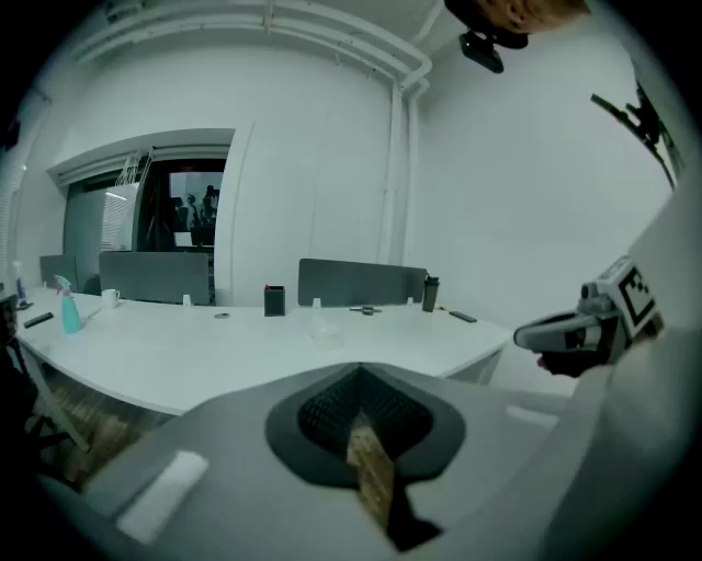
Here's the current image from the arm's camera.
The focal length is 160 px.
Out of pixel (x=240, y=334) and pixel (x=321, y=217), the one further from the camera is pixel (x=321, y=217).
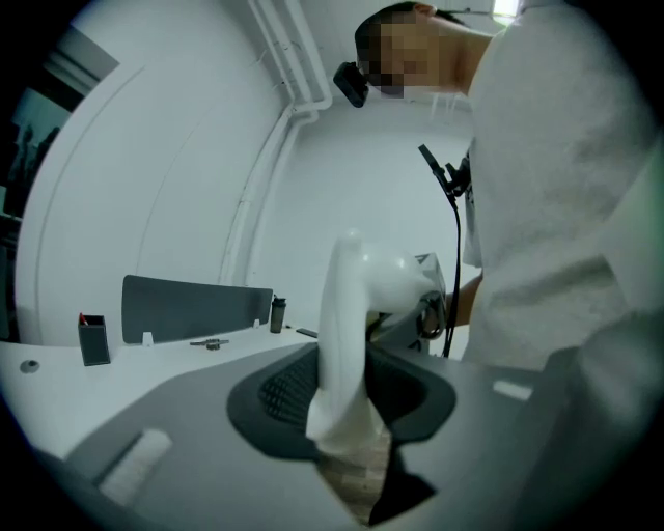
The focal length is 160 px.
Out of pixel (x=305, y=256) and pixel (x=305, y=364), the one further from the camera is pixel (x=305, y=256).
